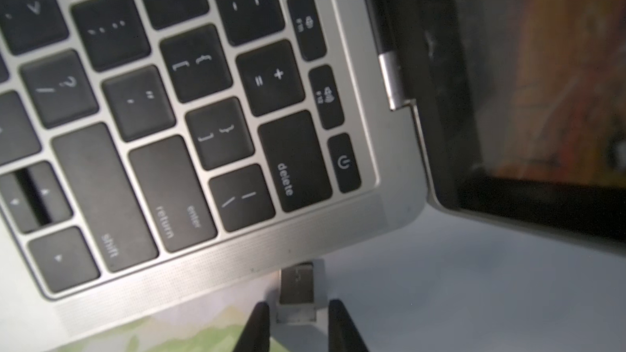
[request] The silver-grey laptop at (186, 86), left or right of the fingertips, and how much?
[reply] left: 30 millimetres
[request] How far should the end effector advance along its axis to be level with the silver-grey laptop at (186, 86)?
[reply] 13 millimetres
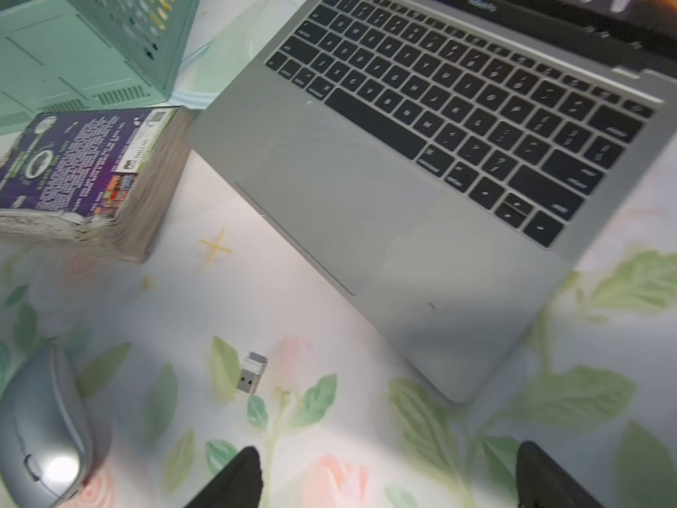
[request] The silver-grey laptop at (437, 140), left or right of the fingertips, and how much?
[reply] right: 38 millimetres
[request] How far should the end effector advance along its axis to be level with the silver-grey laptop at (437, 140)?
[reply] 163 millimetres
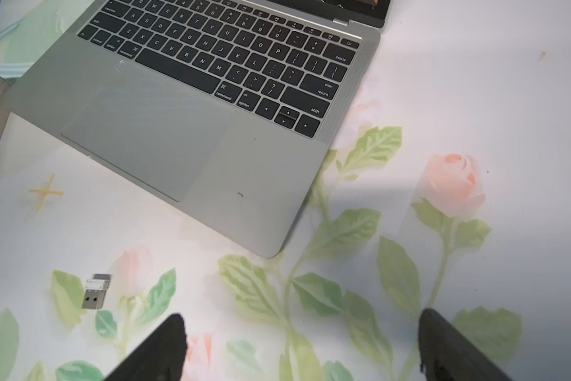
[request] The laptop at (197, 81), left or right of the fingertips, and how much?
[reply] left: 93 millimetres
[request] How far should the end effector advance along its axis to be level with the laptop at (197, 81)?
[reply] 195 millimetres
